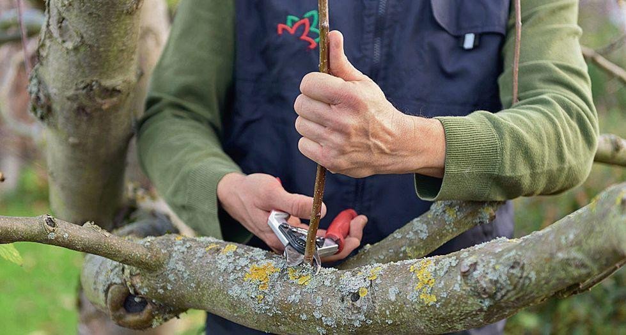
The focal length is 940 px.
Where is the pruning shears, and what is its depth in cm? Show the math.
Position in the image: (300, 237)
Edges: (278, 238), (347, 235)
Span in the image = √((347 - 278)² + (238 - 235)²) = 69 px
Real span ≈ 8.5 cm
Distance = focal length × real span / span in the image = 940 × 8.5 / 69 = 115.8 cm
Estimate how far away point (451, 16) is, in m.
1.326
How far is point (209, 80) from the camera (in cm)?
140.9
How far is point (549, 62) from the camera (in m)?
1.237
